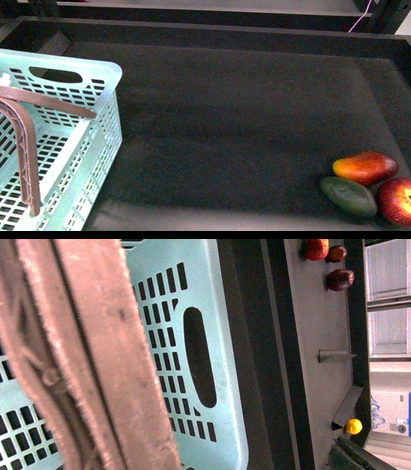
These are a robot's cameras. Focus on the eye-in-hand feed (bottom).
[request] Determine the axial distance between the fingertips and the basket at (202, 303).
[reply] 187 mm.
